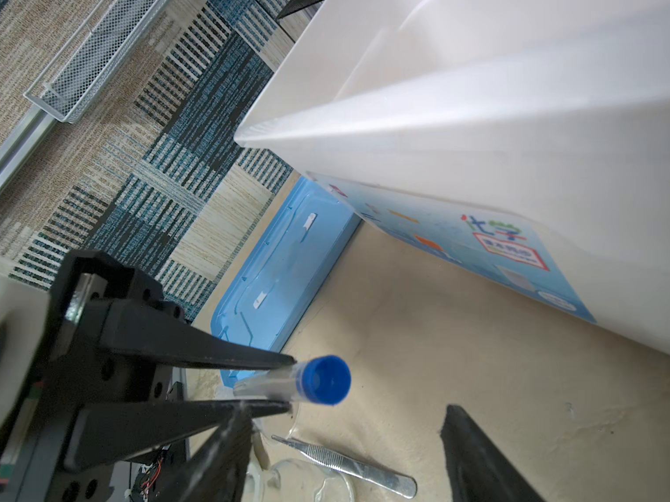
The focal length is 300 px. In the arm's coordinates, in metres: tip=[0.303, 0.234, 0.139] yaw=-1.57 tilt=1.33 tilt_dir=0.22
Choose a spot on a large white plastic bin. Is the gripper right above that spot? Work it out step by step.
Large white plastic bin: pixel (549, 136)
Where the gripper would land: (497, 484)
Offset right in the image ≈ 0.078 m
Offset up in the image ≈ 0.008 m
Image right, in the arm's axes = (cos(yaw), sin(yaw)) = (cos(-1.57), sin(-1.57)) = (0.001, -1.000)
Image up, in the arm's axes = (-sin(yaw), cos(yaw)) = (1.000, 0.001)
Move = offset right × image right + offset up × image up = 0.078 × (0.001, -1.000) + 0.008 × (1.000, 0.001) = (0.008, -0.078) m
New position = tip + move = (0.303, 0.234) + (0.008, -0.078) = (0.311, 0.156) m
Length of the move = √(0.008² + (-0.078)²) = 0.078 m
Lined up (within 0.02 m)? 0.078 ≥ 0.02, so no
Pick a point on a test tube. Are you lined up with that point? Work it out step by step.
Test tube: pixel (318, 379)
Where the gripper would land: (497, 484)
Offset right in the image ≈ -0.006 m
Offset up in the image ≈ 0.014 m
Image right, in the arm's axes = (cos(yaw), sin(yaw)) = (cos(-1.57), sin(-1.57)) = (0.001, -1.000)
Image up, in the arm's axes = (-sin(yaw), cos(yaw)) = (1.000, 0.001)
Move = offset right × image right + offset up × image up = -0.006 × (0.001, -1.000) + 0.014 × (1.000, 0.001) = (0.014, 0.006) m
New position = tip + move = (0.303, 0.234) + (0.014, 0.006) = (0.317, 0.240) m
Length of the move = √(0.014² + 0.006²) = 0.015 m
Lined up (within 0.02 m)? 0.015 < 0.02, so yes
